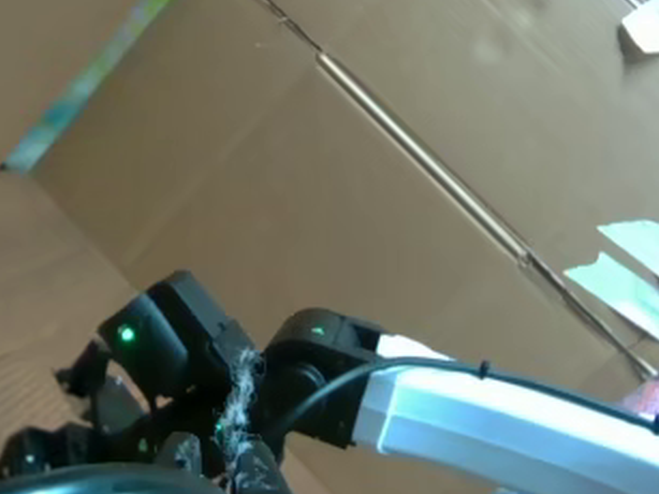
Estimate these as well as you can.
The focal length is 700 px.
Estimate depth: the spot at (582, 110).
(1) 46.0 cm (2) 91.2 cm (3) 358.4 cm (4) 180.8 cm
(2) 91.2 cm

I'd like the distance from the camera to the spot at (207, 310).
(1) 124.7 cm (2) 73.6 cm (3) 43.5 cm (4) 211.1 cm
(3) 43.5 cm

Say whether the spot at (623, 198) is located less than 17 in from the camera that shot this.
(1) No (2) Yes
(1) No

